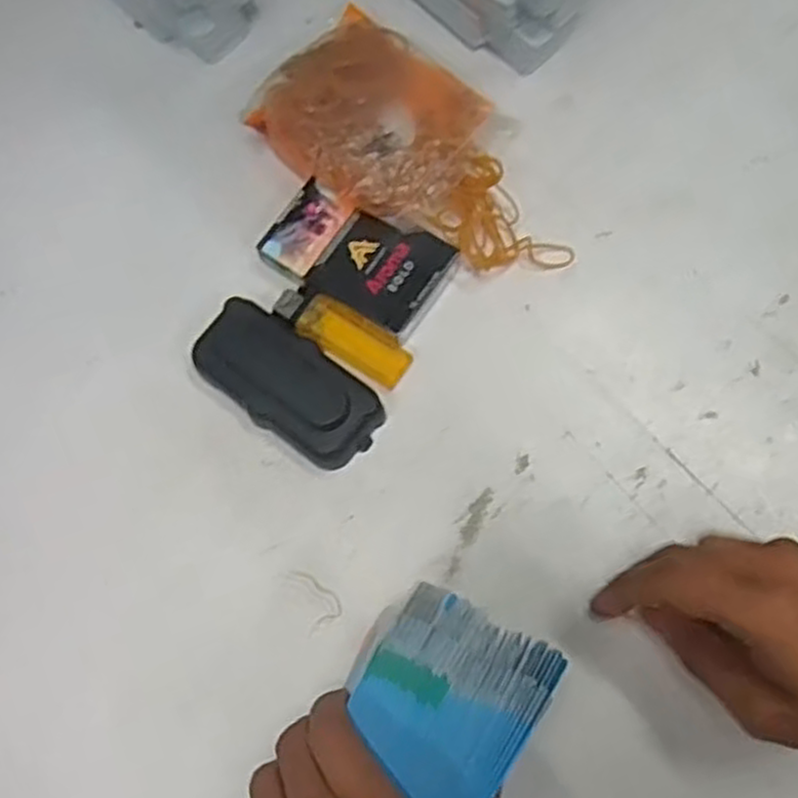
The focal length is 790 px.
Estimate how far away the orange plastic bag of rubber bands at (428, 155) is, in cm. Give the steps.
Opposite edges: (286, 59), (569, 265)
Actual size ≈ 19.8 cm
Size in pixels = √((569 − 286)² + (265 − 59)²) = 350 px
Distance = focal length × actual size / size in pixels = 790 × 19.8 / 350 = 44.7 cm
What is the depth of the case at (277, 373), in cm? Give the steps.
Opposite edges: (210, 323), (367, 449)
Actual size ≈ 11.0 cm
Size in pixels = √((367 − 210)² + (449 − 323)²) = 201 px
Distance = focal length × actual size / size in pixels = 790 × 11.0 / 201 = 43.2 cm
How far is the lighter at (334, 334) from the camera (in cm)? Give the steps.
Opposite edges: (280, 297), (405, 374)
Actual size ≈ 8.2 cm
Size in pixels = √((405 − 280)² + (374 − 297)²) = 147 px
Distance = focal length × actual size / size in pixels = 790 × 8.2 / 147 = 44.1 cm
